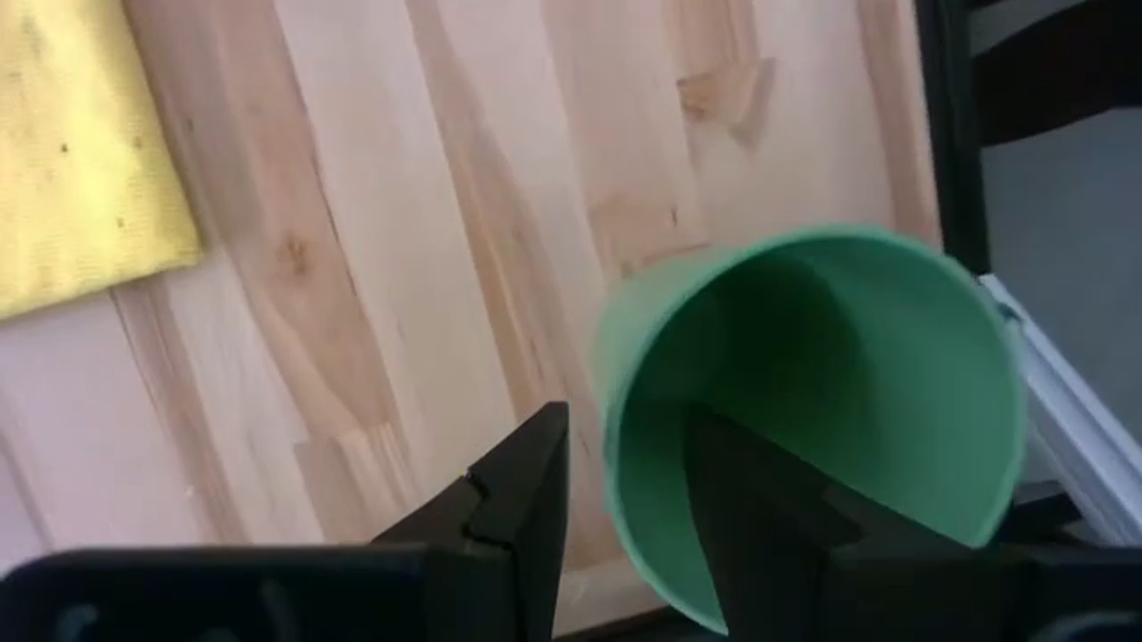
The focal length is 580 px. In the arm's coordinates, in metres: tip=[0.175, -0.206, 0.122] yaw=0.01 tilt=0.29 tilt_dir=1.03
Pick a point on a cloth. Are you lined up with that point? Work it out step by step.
Cloth: at (97, 225)
Going straight down, the gripper lands at: (552, 339)
Gap right in the image ≈ -0.155 m
Gap up in the image ≈ 0.045 m
Image right, in the arm's axes = (cos(yaw), sin(yaw)) = (cos(0.01), sin(0.01)) = (1.000, 0.010)
Image up, in the arm's axes = (-sin(yaw), cos(yaw)) = (-0.010, 1.000)
Move = gap right × image right + gap up × image up = -0.155 × (1.000, 0.010) + 0.045 × (-0.010, 1.000) = (-0.155, 0.043) m
New position = tip + move = (0.175, -0.206) + (-0.155, 0.043) = (0.020, -0.163) m
Distance to move = √((-0.155)² + 0.043²) = 0.161 m
Lined up (within 0.02 m)? 0.161 ≥ 0.02, so no
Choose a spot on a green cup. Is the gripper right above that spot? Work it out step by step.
Green cup: at (875, 386)
Going straight down, the gripper lands at: (552, 339)
Gap right in the image ≈ 0.077 m
Gap up in the image ≈ -0.003 m
Image right, in the arm's axes = (cos(yaw), sin(yaw)) = (cos(0.01), sin(0.01)) = (1.000, 0.010)
Image up, in the arm's axes = (-sin(yaw), cos(yaw)) = (-0.010, 1.000)
Move = gap right × image right + gap up × image up = 0.077 × (1.000, 0.010) + (-0.003) × (-0.010, 1.000) = (0.077, -0.002) m
New position = tip + move = (0.175, -0.206) + (0.077, -0.002) = (0.252, -0.208) m
Distance to move = √(0.077² + (-0.002)²) = 0.077 m
Lined up (within 0.02 m)? 0.077 ≥ 0.02, so no
